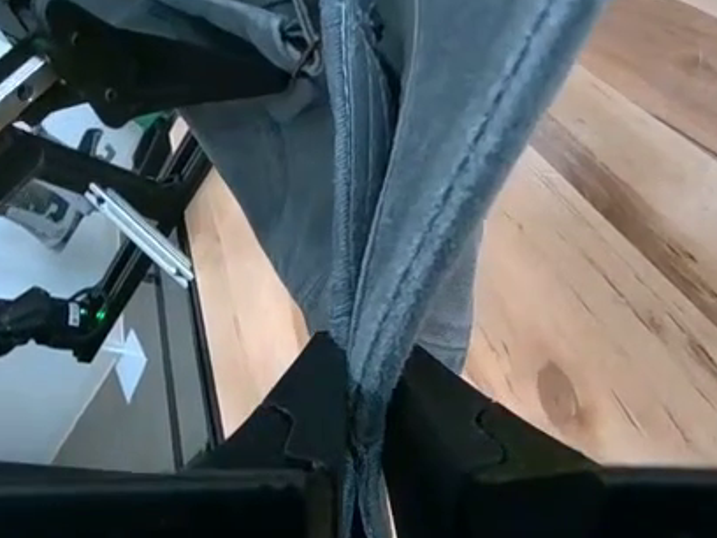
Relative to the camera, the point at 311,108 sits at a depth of 16.6 centimeters.
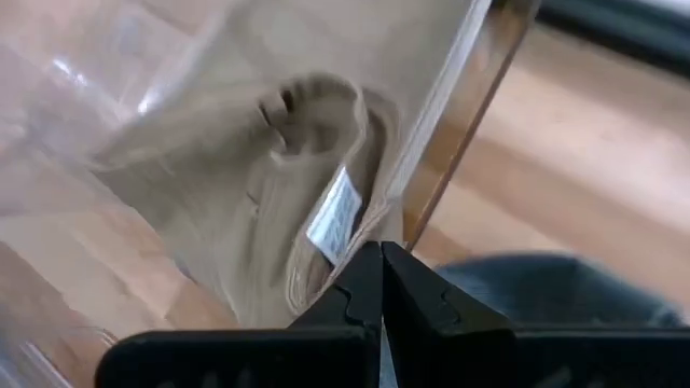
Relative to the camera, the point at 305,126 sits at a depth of 22.2 centimeters.
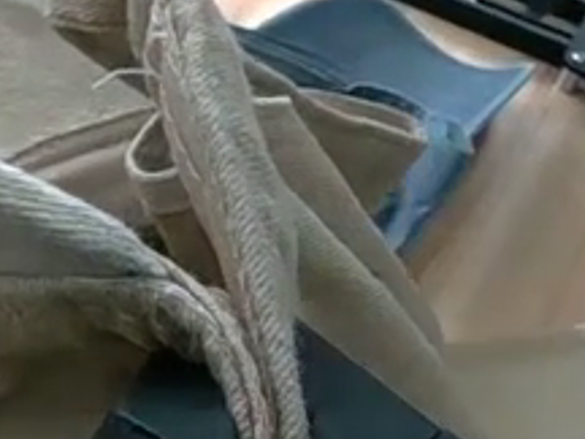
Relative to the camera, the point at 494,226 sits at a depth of 54.5 centimeters.
